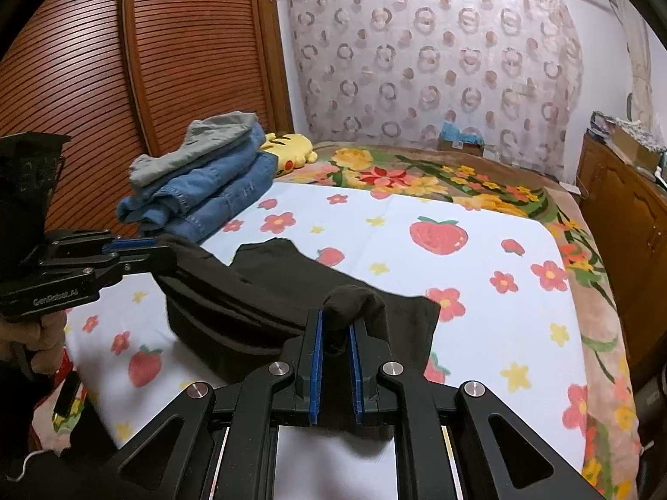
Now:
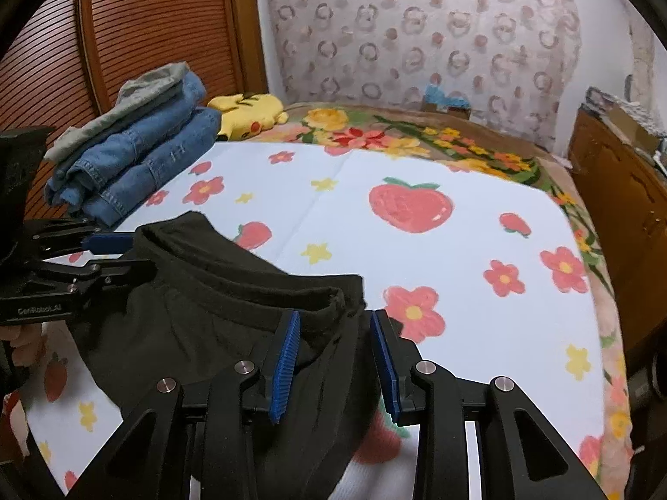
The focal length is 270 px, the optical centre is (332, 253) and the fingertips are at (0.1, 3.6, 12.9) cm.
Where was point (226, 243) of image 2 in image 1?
[309, 262]
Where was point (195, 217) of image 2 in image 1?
[283, 242]
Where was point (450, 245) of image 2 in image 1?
[466, 262]
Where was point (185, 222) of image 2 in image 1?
[275, 245]
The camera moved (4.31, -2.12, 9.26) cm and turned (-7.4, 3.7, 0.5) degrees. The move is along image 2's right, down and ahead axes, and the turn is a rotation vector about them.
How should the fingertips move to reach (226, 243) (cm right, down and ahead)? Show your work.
Same point in image 1: (309, 262)
Lens distortion: too large to triangulate
Depth by eye: about 19.8 cm
Right of the camera: about -8.2 cm
Down from the camera: about -0.7 cm
From the fingertips = (right, down, depth) - fingertips = (-8.2, -0.7, 19.8) - (0.1, 3.6, 12.9) = (-8.3, -4.3, 6.9) cm
Between the fingers? no
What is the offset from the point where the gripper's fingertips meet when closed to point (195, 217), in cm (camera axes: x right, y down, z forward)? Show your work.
Same point in image 1: (283, 242)
Lens distortion: too large to triangulate
Depth by eye: about 21.8 cm
Right of the camera: about -12.3 cm
Down from the camera: about -3.2 cm
From the fingertips = (right, down, depth) - fingertips = (-12.3, -3.2, 21.8) - (0.1, 3.6, 12.9) = (-12.4, -6.8, 8.9) cm
Between the fingers? no
